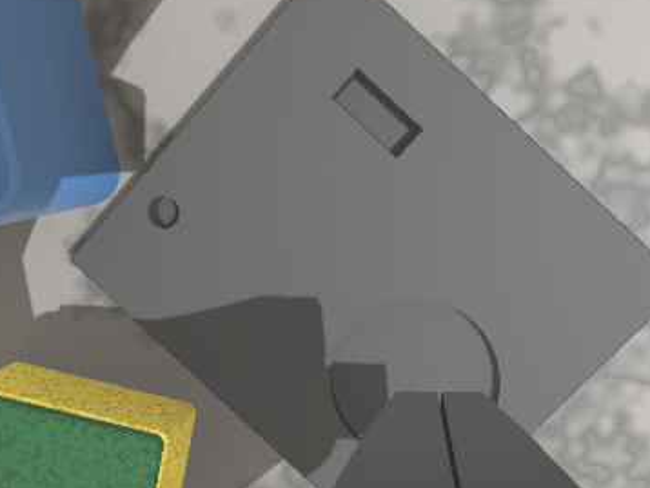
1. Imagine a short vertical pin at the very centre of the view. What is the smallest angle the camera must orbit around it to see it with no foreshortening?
~79 degrees
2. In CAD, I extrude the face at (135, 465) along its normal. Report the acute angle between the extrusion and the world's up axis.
~0 degrees
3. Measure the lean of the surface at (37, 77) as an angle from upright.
~0 degrees
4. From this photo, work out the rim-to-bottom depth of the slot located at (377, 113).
~0.01 m
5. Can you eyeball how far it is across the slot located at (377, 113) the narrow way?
~0.01 m
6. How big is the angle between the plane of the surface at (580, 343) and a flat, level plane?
~0 degrees
